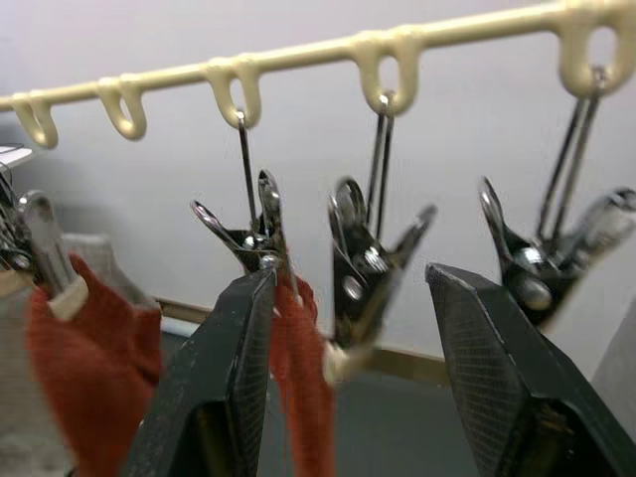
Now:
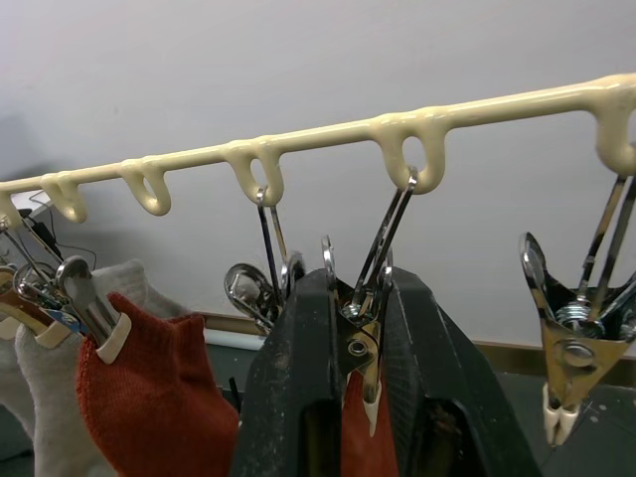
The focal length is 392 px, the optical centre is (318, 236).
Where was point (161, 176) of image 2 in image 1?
moved
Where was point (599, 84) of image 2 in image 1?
moved
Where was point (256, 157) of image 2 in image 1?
moved
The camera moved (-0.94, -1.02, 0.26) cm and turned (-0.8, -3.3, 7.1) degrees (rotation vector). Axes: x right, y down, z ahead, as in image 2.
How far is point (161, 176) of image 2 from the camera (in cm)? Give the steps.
Match in image 1: it moved, so can't triangulate
Depth: about 13.4 cm
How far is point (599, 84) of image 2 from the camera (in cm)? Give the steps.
Match in image 1: it moved, so can't triangulate
Depth: about 8.4 cm
